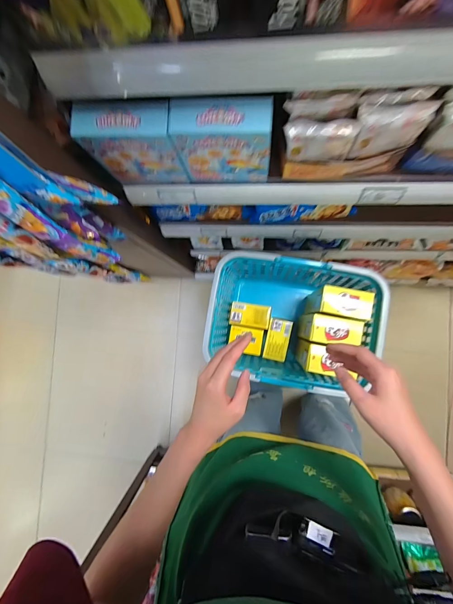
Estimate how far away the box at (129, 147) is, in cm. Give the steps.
Opposite edges: (73, 104), (188, 181)
Physical size ≈ 19.3 cm
Size in pixels = √((188 − 73)² + (181 − 104)²) = 138 px
Focal length ≈ 310 px
Depth = focal length × physical size ÷ size in pixels = 310 × 19.3 ÷ 138 = 43.4 cm
